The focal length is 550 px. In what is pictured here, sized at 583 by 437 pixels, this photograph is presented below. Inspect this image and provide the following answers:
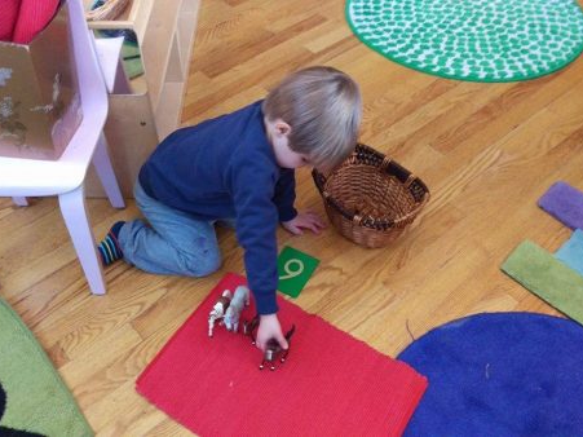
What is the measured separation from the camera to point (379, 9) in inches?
79.1

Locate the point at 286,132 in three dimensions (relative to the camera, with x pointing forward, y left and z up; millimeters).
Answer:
(896, 9, 139)

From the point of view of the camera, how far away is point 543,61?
182 centimetres

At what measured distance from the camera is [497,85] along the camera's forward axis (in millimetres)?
1742

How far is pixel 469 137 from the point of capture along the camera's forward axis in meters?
1.58

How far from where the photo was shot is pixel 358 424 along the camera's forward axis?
3.42ft

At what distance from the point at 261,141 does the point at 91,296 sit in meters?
0.56

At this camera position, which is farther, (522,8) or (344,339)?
(522,8)

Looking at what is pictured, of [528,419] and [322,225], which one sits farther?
[322,225]

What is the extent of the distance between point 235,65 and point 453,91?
68 cm

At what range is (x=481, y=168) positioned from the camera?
4.94 ft

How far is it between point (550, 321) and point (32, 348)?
1075 millimetres

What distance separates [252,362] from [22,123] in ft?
2.02

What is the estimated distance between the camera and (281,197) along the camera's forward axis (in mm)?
1221

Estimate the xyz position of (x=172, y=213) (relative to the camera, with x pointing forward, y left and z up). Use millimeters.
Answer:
(1173, 256, 10)

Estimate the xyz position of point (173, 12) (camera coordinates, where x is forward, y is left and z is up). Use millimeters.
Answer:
(1532, 331, 579)

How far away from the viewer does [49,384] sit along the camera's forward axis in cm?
104

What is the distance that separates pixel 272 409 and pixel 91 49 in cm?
75

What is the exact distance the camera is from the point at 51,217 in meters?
1.33

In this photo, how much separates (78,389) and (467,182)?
105cm

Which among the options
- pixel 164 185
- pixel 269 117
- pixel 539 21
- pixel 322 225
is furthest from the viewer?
pixel 539 21

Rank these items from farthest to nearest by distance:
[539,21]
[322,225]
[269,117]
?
1. [539,21]
2. [322,225]
3. [269,117]
